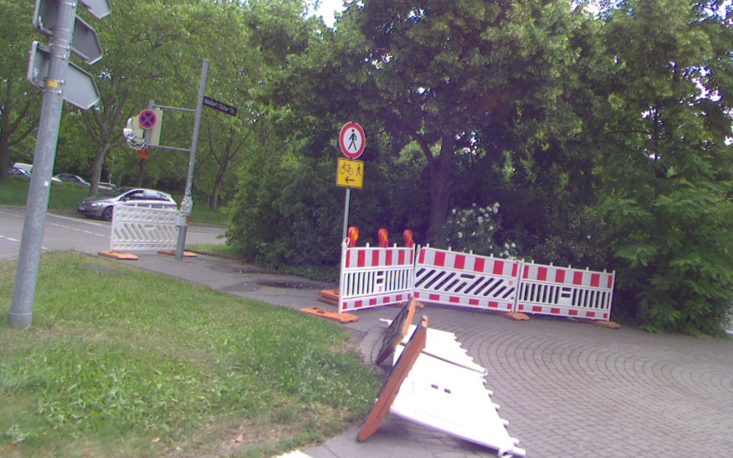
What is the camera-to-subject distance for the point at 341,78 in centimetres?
1085

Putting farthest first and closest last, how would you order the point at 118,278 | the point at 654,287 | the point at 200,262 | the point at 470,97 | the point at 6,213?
the point at 6,213 > the point at 200,262 > the point at 654,287 > the point at 470,97 > the point at 118,278

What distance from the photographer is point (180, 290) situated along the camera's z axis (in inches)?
350

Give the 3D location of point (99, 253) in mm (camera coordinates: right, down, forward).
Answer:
(-5538, 495, 12468)

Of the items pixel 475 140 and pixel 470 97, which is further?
pixel 475 140

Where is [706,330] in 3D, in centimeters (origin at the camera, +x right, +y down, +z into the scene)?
(732, 211, 1175)

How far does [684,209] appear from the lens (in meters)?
10.3

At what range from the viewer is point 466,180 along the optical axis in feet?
45.5

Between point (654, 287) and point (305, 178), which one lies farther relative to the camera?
point (305, 178)

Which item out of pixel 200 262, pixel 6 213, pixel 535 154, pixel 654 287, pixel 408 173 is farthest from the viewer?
pixel 6 213

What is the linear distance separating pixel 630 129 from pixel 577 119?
4.29 meters

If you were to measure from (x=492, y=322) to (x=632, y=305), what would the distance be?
16.0 ft

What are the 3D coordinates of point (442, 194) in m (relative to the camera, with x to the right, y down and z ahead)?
(1.82, -0.80, 13.30)

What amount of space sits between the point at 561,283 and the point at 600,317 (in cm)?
107

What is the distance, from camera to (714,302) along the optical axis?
1190 cm

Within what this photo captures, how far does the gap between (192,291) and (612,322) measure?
831cm

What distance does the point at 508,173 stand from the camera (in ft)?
60.3

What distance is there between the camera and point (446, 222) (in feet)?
45.2

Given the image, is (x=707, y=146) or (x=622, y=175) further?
(x=707, y=146)

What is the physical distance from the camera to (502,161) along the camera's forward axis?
1583cm

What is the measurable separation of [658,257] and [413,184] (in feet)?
20.9

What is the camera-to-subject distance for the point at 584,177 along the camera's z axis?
12634 mm

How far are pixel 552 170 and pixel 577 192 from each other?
3.44 m
